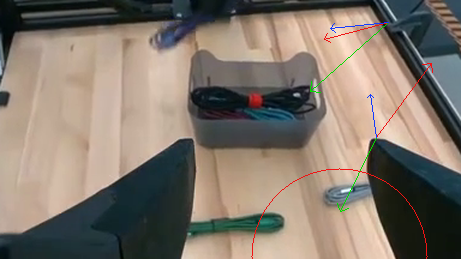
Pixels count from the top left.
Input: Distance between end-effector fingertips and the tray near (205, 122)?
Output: approx. 17.5 in
